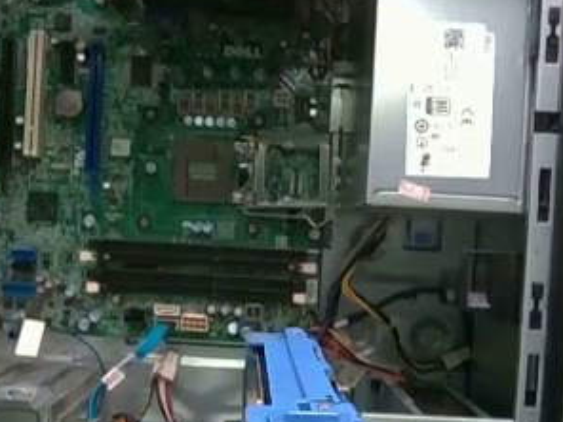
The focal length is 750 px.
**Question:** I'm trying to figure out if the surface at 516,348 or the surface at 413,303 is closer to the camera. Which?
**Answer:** surface at 516,348

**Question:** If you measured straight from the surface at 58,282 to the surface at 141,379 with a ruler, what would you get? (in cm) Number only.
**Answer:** 8.9

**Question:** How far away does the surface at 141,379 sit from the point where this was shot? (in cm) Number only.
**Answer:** 51.7

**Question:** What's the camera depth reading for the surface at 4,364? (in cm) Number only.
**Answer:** 47.6

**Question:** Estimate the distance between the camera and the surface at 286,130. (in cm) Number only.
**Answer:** 52.1

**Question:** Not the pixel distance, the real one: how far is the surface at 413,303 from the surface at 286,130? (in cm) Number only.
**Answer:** 15.0

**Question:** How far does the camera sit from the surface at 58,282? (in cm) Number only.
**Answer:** 51.2

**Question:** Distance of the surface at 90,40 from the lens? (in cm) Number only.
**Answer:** 52.1

